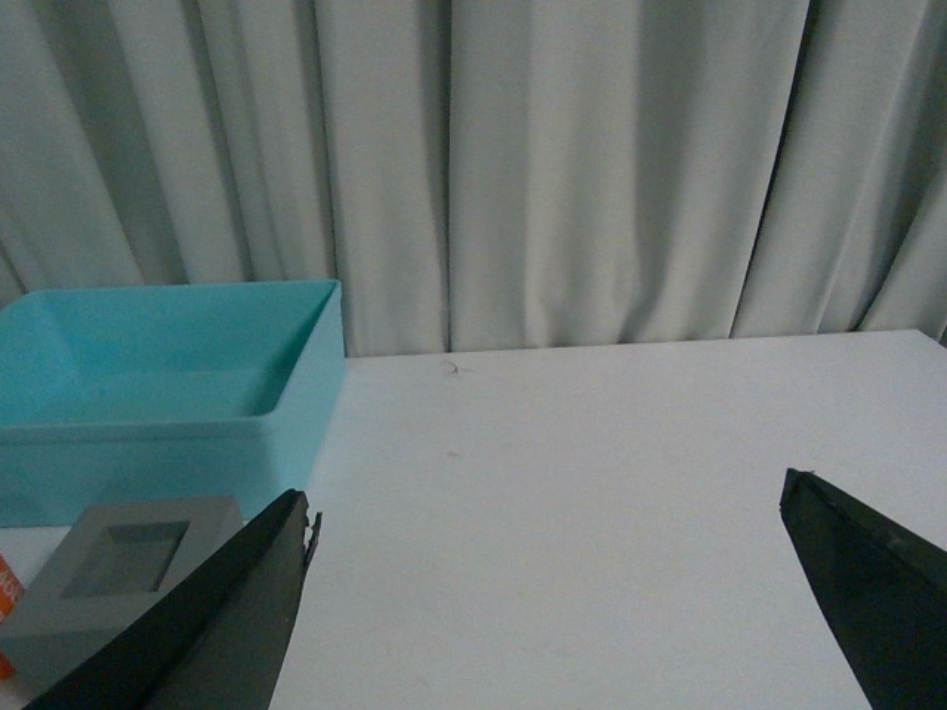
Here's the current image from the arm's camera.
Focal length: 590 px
Q: What's the z-distance of the square-recess cube @ <126, 562> from the camera? Measure in m.
A: approx. 0.347 m
Q: Looking at this frame, should the TCP go left to align with the square-recess cube @ <126, 562>? (yes/no)
A: yes
